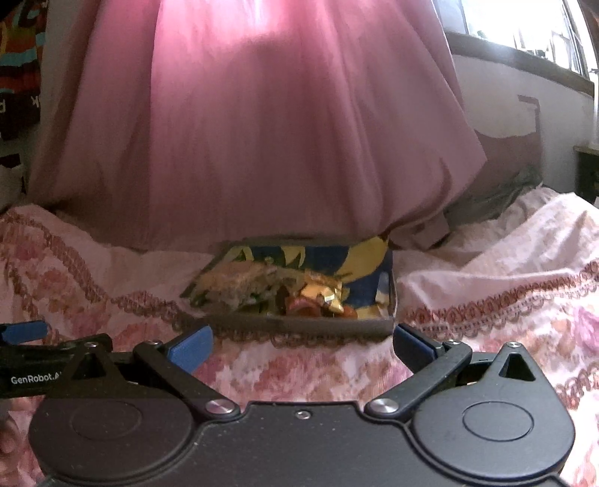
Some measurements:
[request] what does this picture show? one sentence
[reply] A view over an open robot gripper facing a tray of small wrapped-looking items on a floral bedspread-like cloth, with pink fabric hanging behind it.
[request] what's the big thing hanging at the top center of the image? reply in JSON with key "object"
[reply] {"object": "pink curtain or sheet"}
[request] Please tell me the depth of pixel column 263, row 158 as seen from the camera. Use cm.
[reply] ~68.7 cm
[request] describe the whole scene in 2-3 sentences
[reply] A black robot gripper with blue-padded fingers reaches toward a shallow tray of assorted small items, some in shiny gold and clear wrapping, on a pink floral cloth. A large pink curtain or sheet hangs behind the tray. There's a bright window at the upper right and a pale wall below it.
